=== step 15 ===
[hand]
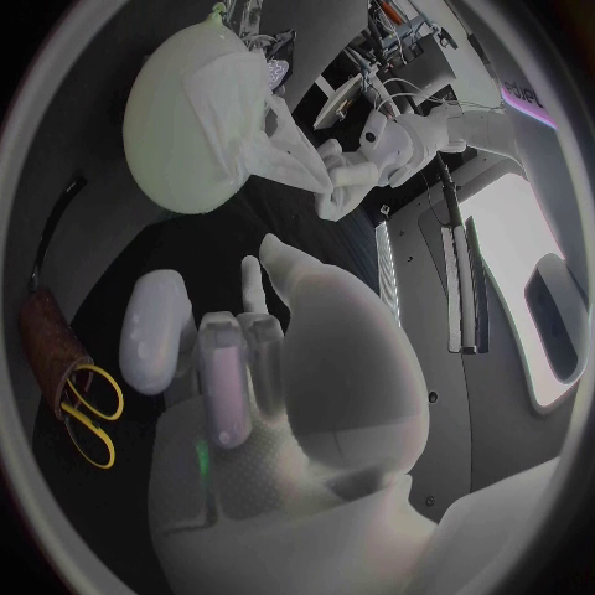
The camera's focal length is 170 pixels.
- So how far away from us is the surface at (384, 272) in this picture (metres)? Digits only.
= 2.01
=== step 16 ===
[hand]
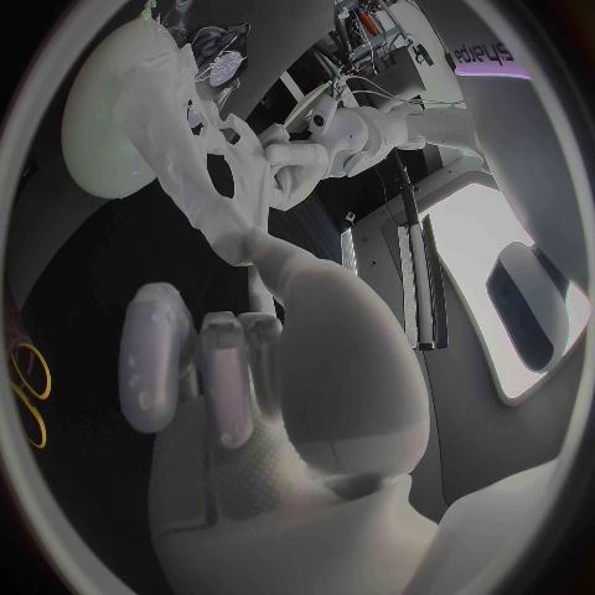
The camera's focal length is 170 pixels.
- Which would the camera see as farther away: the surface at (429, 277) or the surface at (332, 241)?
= surface at (332, 241)
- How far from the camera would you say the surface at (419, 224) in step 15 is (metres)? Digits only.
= 1.78
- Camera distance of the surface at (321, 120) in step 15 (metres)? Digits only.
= 1.10
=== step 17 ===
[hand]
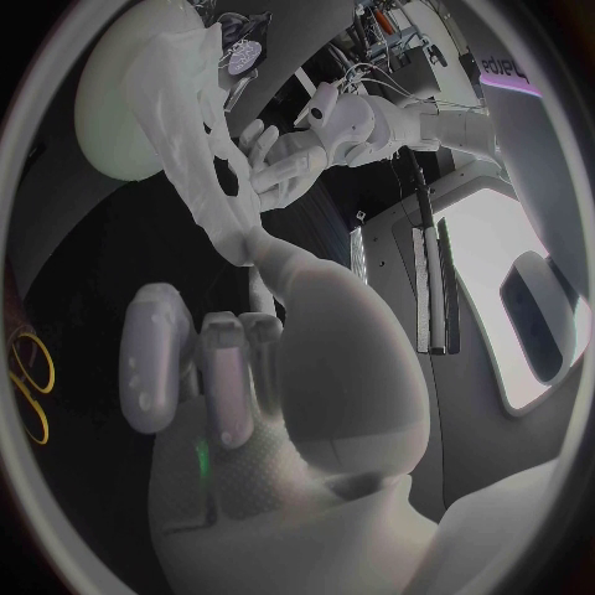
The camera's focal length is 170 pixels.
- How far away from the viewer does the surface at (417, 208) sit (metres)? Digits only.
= 1.81
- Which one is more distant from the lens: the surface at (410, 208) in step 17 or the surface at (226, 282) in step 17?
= surface at (410, 208) in step 17
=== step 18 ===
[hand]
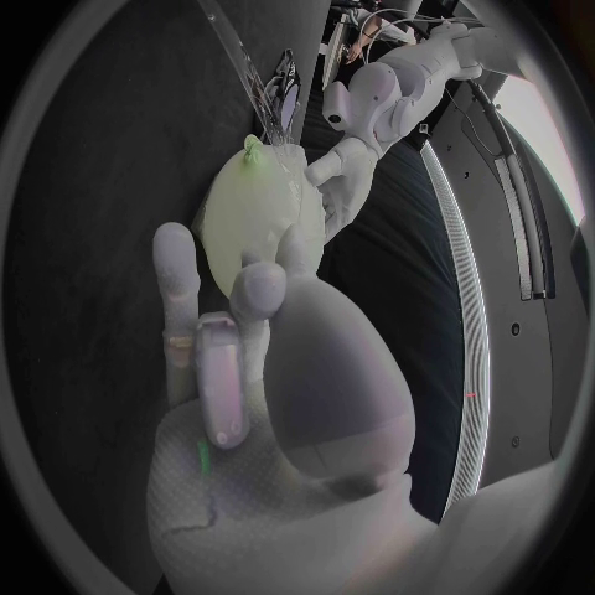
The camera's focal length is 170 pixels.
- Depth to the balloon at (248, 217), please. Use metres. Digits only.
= 0.13
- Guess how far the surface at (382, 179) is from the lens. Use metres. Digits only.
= 1.23
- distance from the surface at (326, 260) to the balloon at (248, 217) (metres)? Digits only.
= 0.80
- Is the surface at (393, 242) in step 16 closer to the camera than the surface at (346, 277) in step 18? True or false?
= False.
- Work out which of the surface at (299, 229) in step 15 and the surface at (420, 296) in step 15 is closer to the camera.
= surface at (299, 229) in step 15
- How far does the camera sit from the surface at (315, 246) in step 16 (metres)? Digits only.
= 1.82
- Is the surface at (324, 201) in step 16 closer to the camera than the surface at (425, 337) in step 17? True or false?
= False.
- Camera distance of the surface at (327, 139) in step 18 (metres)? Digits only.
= 1.21
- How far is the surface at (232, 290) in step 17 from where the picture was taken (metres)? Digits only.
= 0.79
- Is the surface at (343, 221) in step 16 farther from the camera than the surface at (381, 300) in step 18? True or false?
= True.
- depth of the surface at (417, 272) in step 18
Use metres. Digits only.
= 0.99
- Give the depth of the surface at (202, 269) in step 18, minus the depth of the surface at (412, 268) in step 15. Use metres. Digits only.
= -1.42
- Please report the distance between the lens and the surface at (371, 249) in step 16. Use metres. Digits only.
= 2.09
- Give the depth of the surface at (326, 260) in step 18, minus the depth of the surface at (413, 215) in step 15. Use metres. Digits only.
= -1.07
